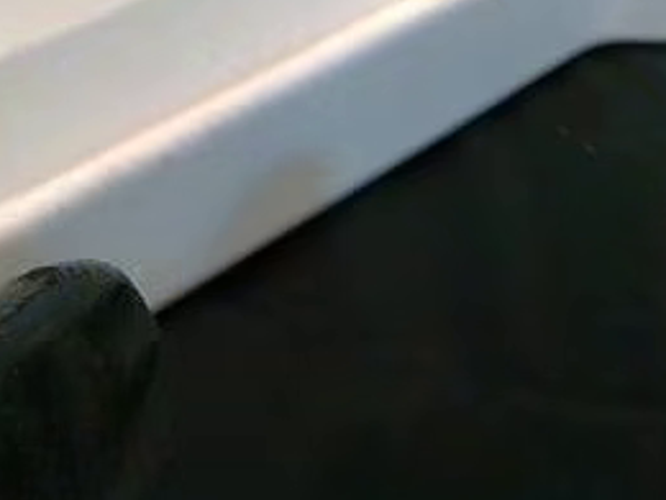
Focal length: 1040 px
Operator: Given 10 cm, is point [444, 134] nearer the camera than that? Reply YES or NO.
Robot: NO
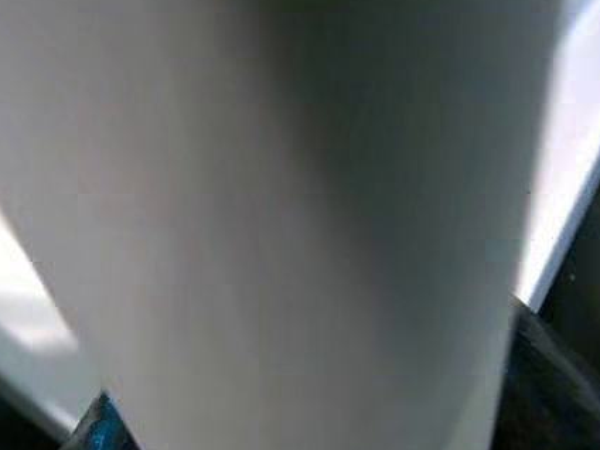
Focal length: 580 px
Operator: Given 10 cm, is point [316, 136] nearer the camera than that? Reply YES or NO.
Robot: YES
